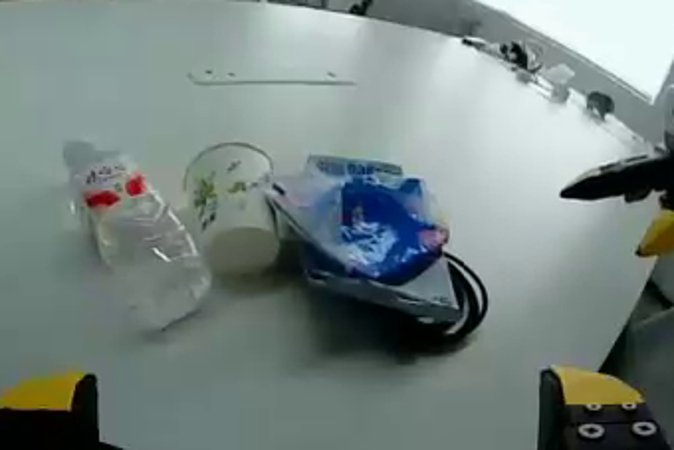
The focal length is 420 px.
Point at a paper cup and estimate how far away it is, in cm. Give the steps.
Pixel: (228, 177)
Edge pixels: (226, 143), (236, 273)
Apparent size = sqrt((236 - 226)^2 + (273 - 143)^2) = 130 px
Physical size ≈ 9.8 cm
Distance from the camera = focal length * physical size / apparent size = 420 * 9.8 / 130 = 31.7 cm
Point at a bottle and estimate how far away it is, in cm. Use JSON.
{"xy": [149, 248], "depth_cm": 24.2}
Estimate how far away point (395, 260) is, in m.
0.286
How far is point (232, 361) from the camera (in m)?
0.238
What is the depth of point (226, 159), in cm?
30.5
